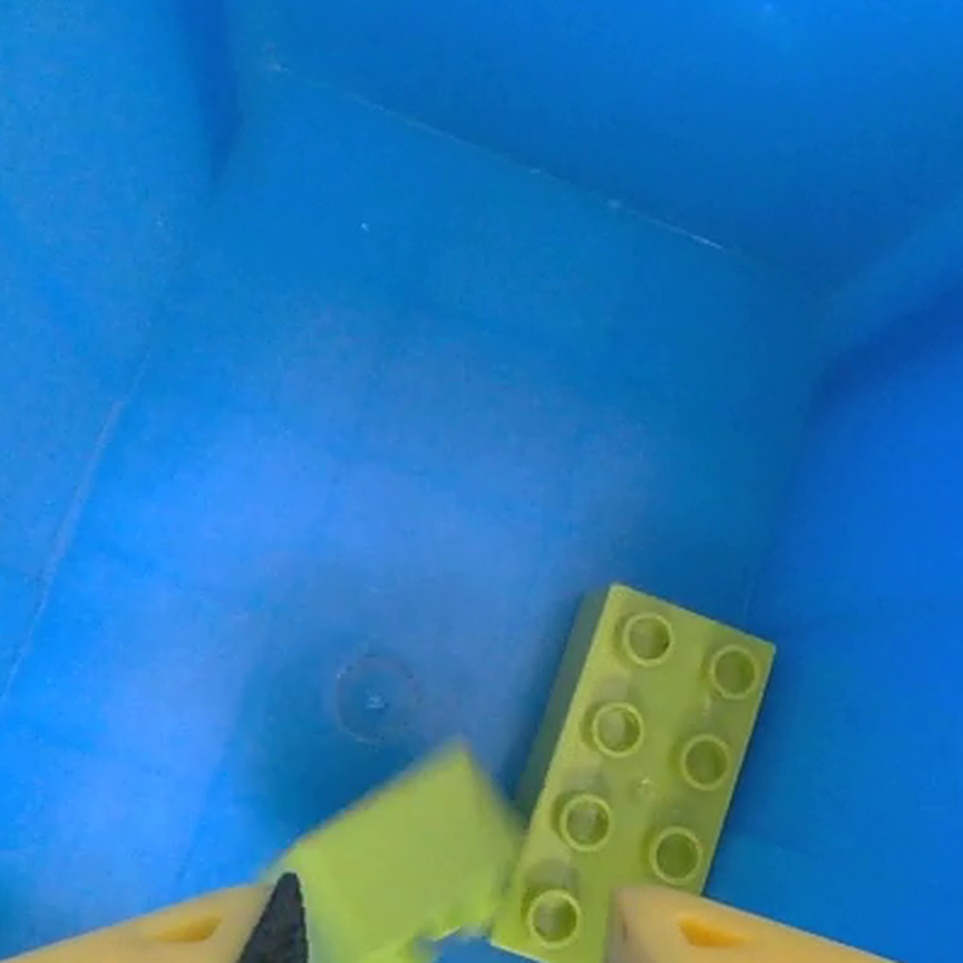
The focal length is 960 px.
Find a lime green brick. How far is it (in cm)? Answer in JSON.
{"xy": [657, 691], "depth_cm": 16.3}
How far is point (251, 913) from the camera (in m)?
0.08
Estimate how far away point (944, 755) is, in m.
0.12
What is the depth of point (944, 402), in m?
0.15
